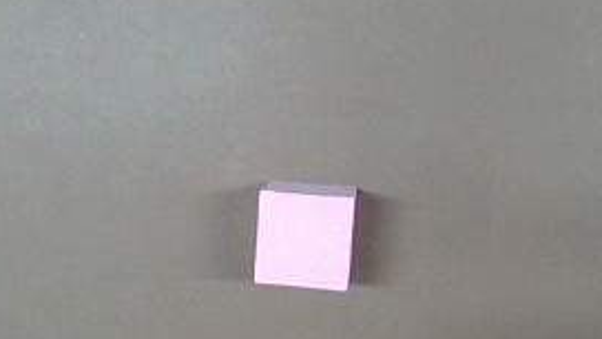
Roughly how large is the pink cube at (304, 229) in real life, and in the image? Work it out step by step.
Real size ≈ 6.5 cm
Opposite edges: (301, 286), (308, 184)
Apparent size = √((308 − 301)² + (286 − 184)²) = 102 px
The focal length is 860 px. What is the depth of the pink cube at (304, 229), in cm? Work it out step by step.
Depth = focal length × real size / apparent size = 860 × 6.5 / 102 = 54.8 cm
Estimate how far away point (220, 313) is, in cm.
61.8
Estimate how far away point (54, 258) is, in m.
0.62
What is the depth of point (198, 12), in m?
0.59
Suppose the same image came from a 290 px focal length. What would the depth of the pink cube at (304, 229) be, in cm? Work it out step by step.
Depth = focal length × real size / apparent size = 290 × 6.5 / 102 = 18.5 cm
